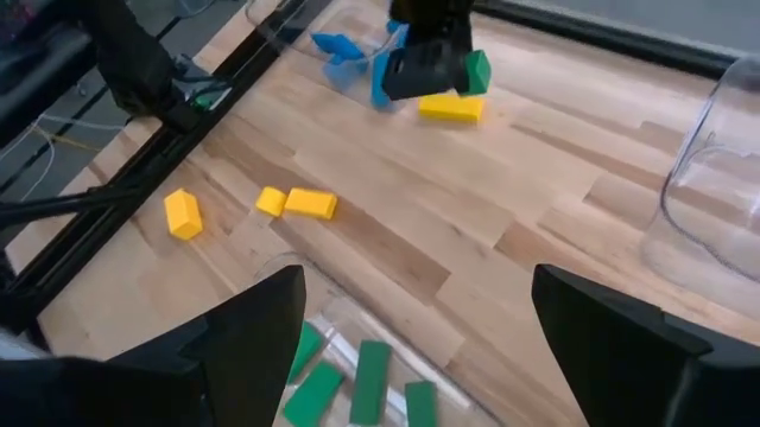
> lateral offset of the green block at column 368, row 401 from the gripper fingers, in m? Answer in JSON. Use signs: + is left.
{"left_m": 0.029}
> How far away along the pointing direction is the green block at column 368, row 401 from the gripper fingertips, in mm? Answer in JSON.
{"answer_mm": 181}
